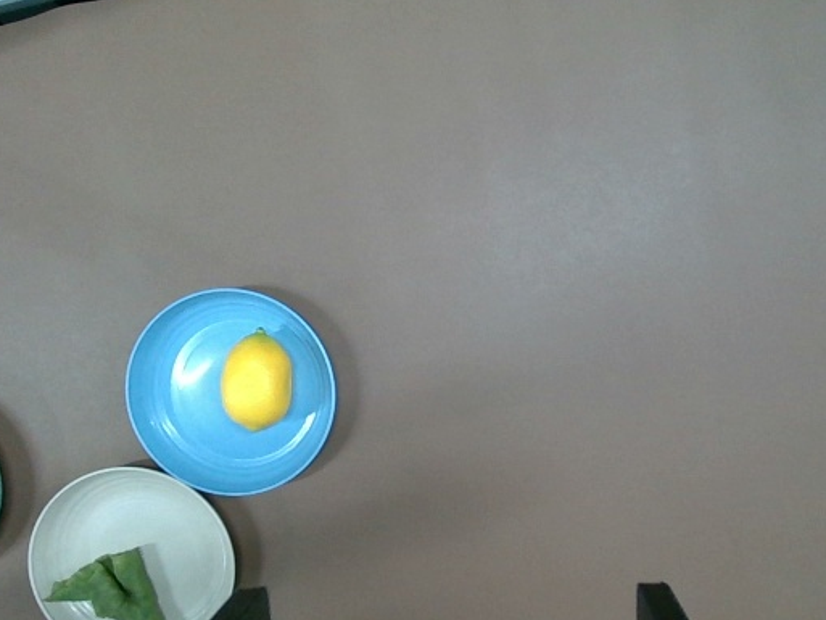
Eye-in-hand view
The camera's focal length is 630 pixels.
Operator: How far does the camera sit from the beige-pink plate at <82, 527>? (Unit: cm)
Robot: 61.5
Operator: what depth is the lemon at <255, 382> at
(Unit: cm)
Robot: 54.8
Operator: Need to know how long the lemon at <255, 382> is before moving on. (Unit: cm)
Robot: 8.9
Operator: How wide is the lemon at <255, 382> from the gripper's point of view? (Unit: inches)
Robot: 2.4
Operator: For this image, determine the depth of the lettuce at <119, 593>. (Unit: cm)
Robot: 59.6
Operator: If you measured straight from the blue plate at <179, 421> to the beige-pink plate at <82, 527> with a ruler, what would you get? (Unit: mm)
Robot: 150
